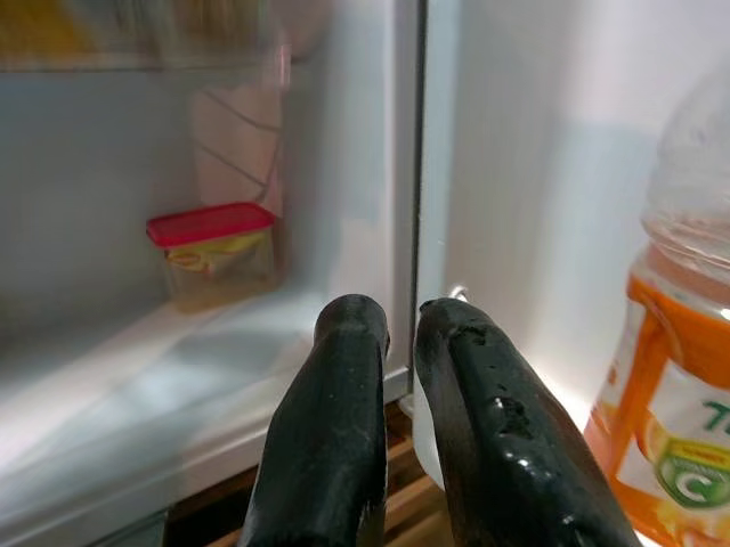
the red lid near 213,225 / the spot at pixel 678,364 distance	34.6 centimeters
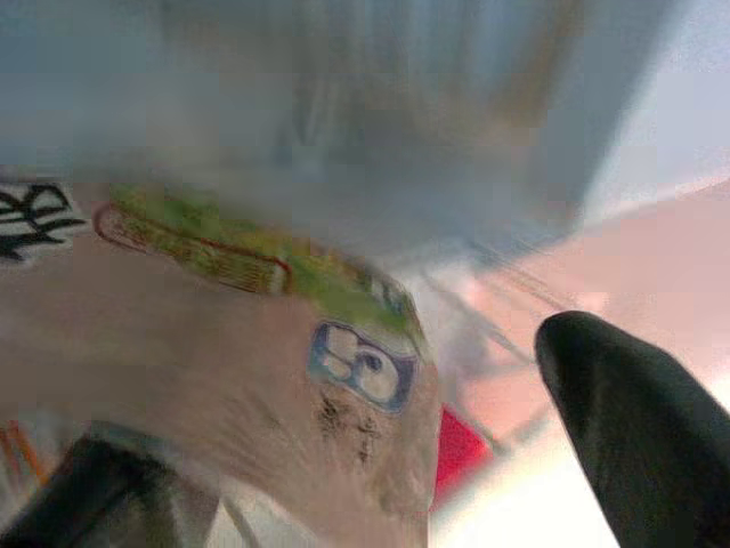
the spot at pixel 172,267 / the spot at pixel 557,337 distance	7.6 centimeters
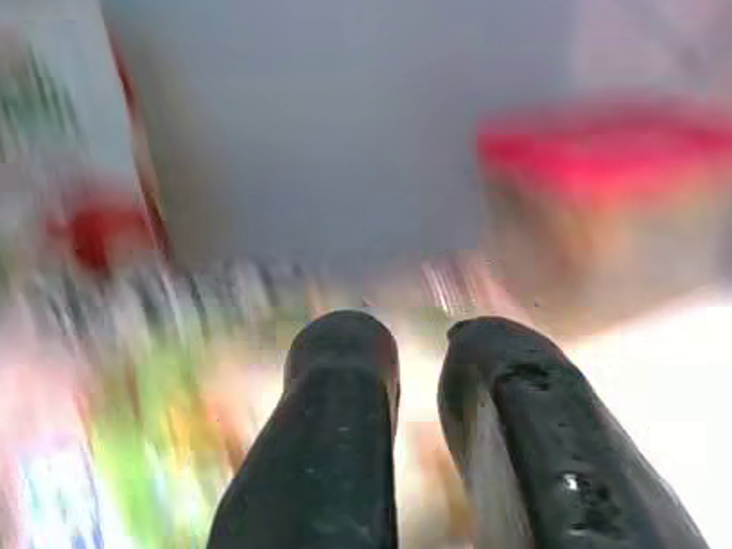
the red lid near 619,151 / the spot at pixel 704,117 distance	3.7 centimeters
